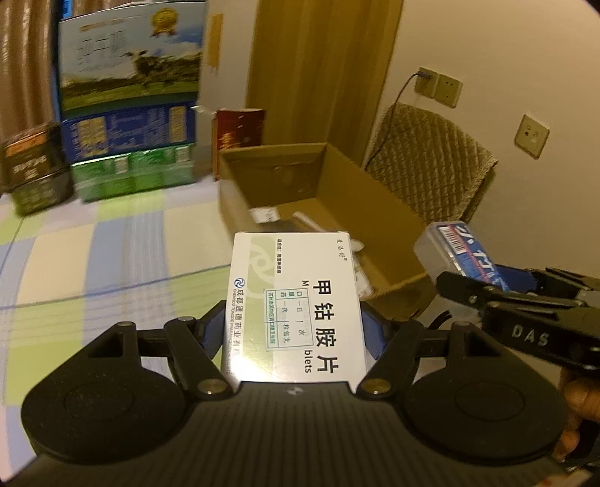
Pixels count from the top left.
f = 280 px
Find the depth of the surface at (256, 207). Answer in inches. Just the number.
20.9
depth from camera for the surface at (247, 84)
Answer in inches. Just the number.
26.4
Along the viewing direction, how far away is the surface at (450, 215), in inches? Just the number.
26.8
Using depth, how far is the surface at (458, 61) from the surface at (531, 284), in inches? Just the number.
29.3
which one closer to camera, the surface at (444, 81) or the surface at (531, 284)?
surface at (531, 284)
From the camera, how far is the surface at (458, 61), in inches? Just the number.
23.1
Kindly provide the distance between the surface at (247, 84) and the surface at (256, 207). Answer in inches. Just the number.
15.2
